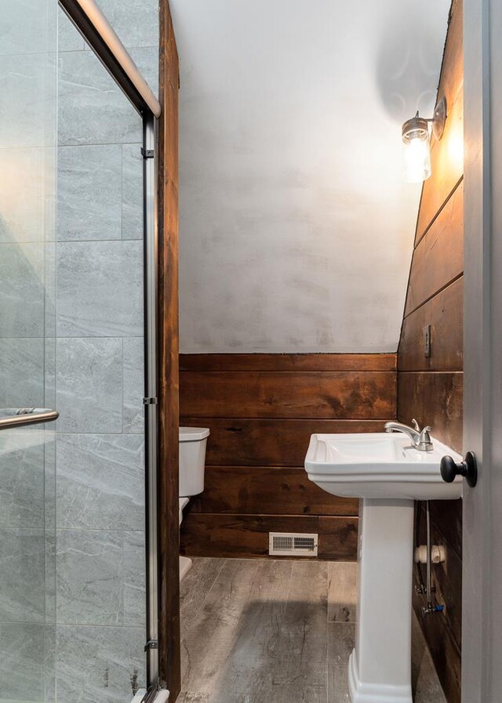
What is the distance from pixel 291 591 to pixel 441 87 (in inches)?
86.0

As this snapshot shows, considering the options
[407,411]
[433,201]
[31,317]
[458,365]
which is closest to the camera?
[31,317]

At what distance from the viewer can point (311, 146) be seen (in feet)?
7.64

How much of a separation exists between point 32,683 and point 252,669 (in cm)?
117

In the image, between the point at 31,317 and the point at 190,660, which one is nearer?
the point at 31,317

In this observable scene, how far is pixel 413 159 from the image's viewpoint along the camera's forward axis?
2029mm

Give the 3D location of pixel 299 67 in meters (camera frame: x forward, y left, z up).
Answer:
(2.13, -0.17, 1.03)

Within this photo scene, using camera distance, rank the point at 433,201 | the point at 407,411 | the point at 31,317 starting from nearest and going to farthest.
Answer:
the point at 31,317
the point at 433,201
the point at 407,411

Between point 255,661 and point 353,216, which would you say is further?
point 353,216

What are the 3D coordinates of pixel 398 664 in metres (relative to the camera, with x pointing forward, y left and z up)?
(1.80, -0.45, -0.96)

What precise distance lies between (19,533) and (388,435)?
1641 millimetres

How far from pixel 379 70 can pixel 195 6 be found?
678mm

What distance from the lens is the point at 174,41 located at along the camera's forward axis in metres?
2.03

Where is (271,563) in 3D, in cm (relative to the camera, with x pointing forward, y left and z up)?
(311, -11, -112)

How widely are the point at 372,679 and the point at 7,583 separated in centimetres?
132

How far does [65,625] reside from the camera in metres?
1.83

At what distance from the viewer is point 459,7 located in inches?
72.2

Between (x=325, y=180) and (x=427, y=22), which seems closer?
(x=427, y=22)

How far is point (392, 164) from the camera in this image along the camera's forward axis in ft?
7.68

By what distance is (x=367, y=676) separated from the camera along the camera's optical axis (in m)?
1.81

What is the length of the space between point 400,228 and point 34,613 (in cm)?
209

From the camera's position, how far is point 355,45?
2061 mm

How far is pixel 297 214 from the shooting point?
2553 mm
